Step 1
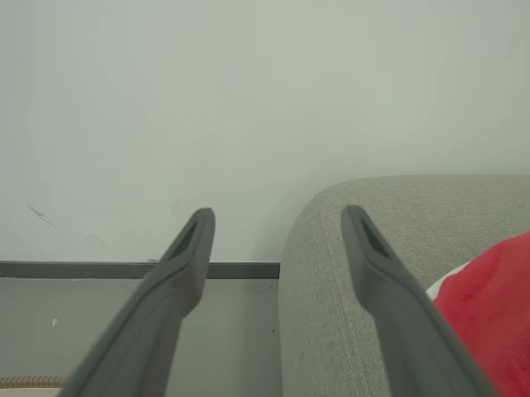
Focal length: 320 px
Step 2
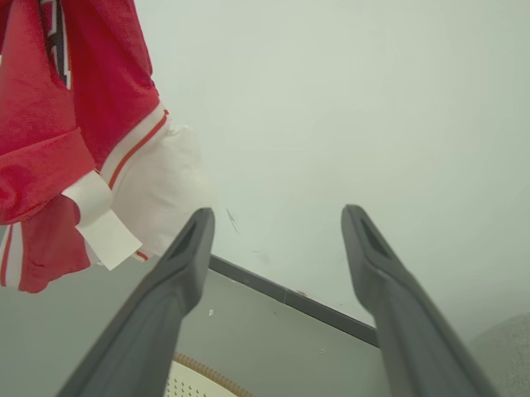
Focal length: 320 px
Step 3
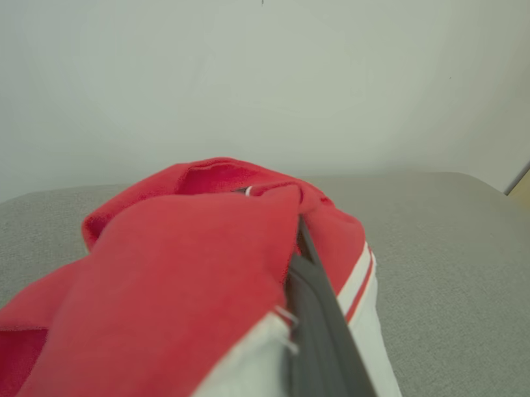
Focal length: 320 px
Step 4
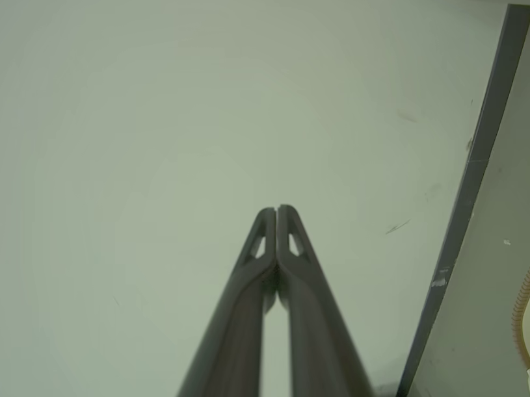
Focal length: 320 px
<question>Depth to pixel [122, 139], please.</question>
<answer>Approximately 522 millimetres.</answer>
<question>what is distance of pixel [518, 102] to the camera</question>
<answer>Approximately 542 millimetres.</answer>
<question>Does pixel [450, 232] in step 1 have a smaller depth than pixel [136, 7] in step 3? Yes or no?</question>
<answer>Yes.</answer>
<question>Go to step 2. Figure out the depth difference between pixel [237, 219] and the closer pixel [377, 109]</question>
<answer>Approximately 230 millimetres.</answer>
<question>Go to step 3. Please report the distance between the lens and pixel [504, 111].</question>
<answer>Approximately 735 millimetres.</answer>
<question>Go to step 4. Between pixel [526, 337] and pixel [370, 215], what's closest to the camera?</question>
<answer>Pixel [526, 337].</answer>
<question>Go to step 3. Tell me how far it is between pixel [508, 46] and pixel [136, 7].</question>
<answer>Approximately 655 millimetres.</answer>
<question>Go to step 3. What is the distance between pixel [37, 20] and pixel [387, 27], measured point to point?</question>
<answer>Approximately 482 millimetres.</answer>
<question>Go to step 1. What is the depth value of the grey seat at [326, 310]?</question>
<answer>Approximately 265 millimetres.</answer>
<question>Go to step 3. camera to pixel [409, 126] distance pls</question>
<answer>Approximately 678 millimetres.</answer>
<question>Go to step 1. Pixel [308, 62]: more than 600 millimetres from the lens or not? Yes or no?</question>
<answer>No.</answer>
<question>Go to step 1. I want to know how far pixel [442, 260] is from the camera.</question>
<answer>Approximately 255 millimetres.</answer>
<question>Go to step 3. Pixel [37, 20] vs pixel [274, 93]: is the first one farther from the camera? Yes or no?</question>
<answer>No.</answer>
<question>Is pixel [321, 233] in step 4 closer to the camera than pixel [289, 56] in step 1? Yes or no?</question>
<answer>No.</answer>
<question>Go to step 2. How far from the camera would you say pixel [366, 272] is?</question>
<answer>Approximately 78 millimetres.</answer>
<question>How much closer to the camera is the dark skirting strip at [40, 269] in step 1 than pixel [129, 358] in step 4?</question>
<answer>159 millimetres.</answer>
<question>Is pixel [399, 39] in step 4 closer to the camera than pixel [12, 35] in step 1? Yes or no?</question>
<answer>No.</answer>
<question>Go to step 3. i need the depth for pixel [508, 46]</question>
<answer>Approximately 603 millimetres.</answer>
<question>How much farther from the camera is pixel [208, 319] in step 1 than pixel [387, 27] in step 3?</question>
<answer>105 millimetres.</answer>
